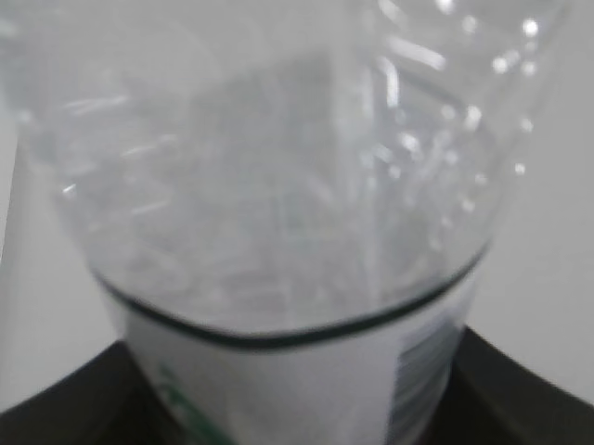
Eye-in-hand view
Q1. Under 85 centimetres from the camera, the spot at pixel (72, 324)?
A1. yes

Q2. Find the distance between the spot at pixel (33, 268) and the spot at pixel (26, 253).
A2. approximately 1.7 centimetres

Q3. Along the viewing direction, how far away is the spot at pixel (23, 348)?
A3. approximately 39.6 centimetres

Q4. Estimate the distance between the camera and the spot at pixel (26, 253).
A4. approximately 42.8 centimetres

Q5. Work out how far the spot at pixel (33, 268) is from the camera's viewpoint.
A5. approximately 42.3 centimetres

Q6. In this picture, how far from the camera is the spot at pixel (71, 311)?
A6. approximately 40.7 centimetres

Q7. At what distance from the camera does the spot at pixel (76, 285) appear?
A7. approximately 41.6 centimetres

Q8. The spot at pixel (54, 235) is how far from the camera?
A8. approximately 43.4 centimetres

